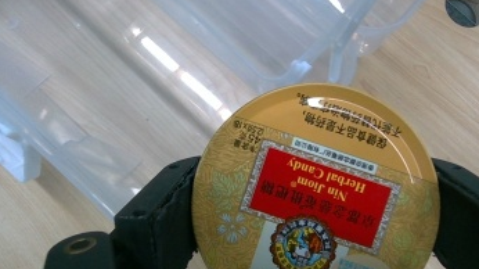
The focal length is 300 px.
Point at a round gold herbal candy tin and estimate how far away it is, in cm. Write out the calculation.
Position in the image: (316, 205)
Opposite edges: (193, 202), (438, 202)
Apparent size = 438 - 193 = 245 px
Physical size ≈ 6.6 cm
Distance = focal length * physical size / apparent size = 300 * 6.6 / 245 = 8.1 cm
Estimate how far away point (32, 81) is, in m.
0.28
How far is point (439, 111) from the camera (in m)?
0.31
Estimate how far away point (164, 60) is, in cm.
29.4
